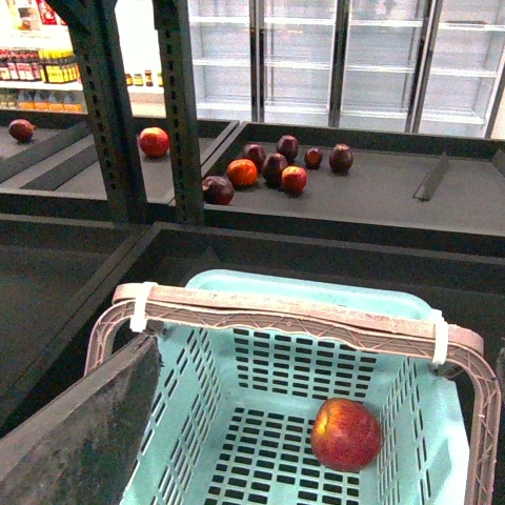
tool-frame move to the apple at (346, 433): right by 6.0 cm, then down by 35.3 cm, then forward by 24.2 cm
